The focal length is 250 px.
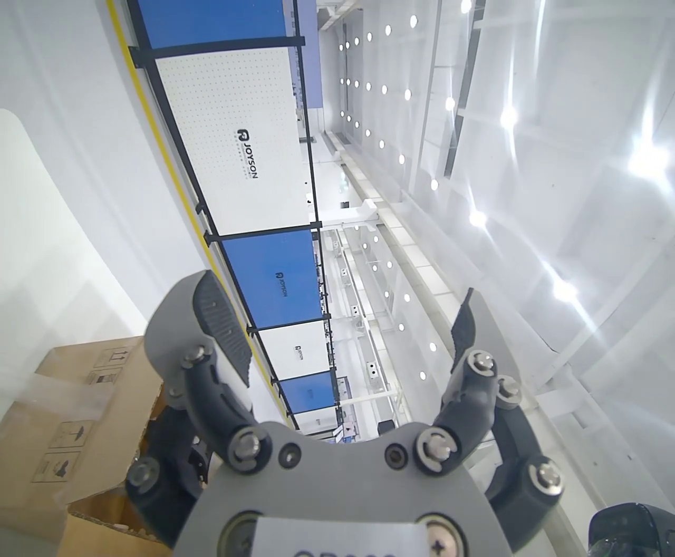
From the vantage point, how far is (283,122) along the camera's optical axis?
2111 mm

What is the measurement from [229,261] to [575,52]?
169.88 inches

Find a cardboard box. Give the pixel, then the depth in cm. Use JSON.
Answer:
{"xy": [79, 416], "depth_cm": 27.2}

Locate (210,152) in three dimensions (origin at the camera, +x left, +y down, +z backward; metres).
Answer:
(1.155, -1.104, -2.146)

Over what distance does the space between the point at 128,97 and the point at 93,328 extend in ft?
6.41

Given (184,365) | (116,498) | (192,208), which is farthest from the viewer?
(192,208)

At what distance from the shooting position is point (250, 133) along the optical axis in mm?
2119

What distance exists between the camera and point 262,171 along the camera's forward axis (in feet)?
7.64

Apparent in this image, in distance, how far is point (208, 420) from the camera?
6.7cm

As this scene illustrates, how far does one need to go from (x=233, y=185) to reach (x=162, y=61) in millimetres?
1005

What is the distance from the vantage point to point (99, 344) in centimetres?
35.1

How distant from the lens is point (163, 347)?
80mm

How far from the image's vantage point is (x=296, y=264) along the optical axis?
305.0cm

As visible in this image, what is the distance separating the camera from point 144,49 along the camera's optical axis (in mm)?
1625

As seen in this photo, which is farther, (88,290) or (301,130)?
(301,130)

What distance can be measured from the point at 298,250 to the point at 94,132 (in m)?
1.94

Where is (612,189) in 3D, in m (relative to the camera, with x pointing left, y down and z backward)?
(-2.652, -0.873, -2.248)

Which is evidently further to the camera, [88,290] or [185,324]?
[88,290]
